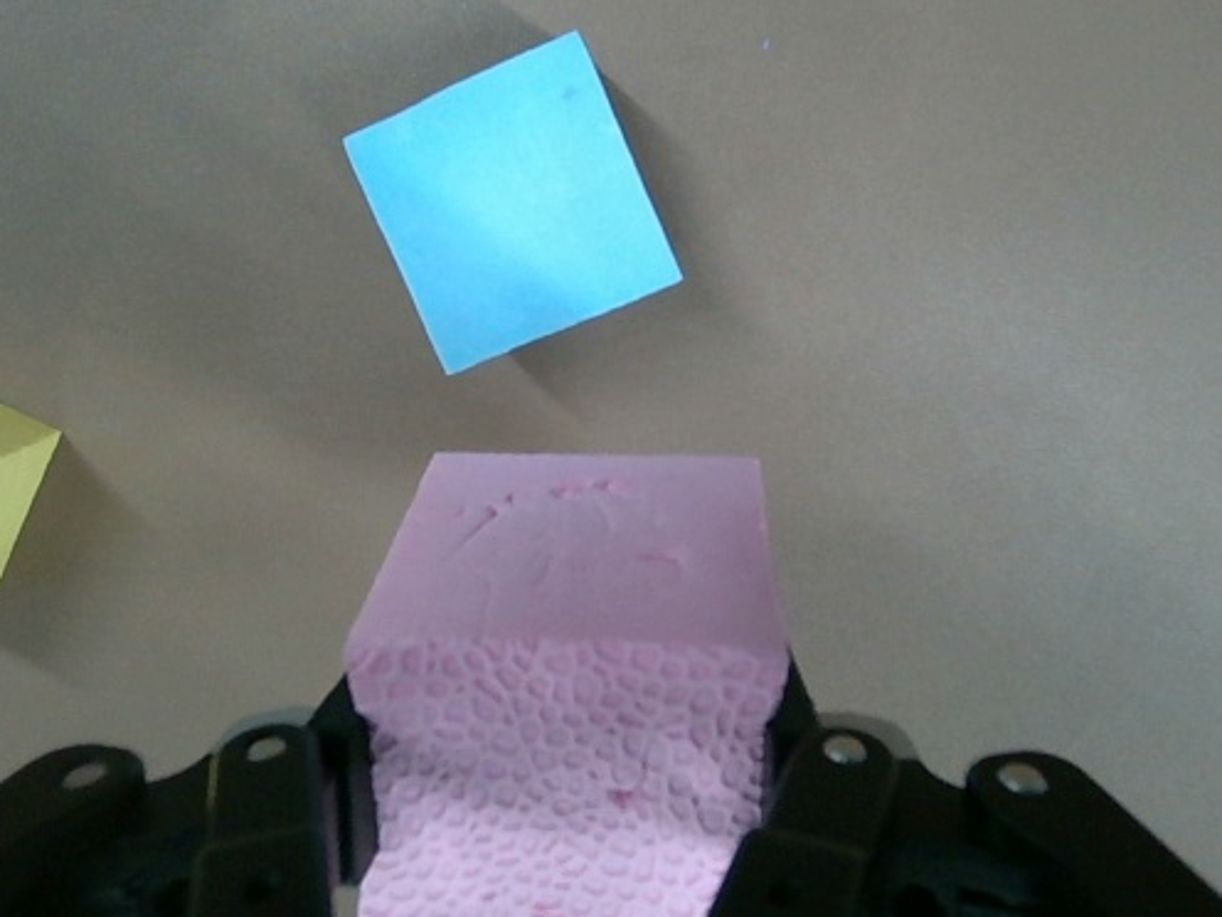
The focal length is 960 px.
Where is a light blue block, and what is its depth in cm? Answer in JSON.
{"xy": [508, 235], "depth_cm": 22.0}
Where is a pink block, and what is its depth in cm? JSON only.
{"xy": [560, 698], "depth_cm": 12.5}
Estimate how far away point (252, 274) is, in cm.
27.9
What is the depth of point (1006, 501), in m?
0.291
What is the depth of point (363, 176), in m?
0.218
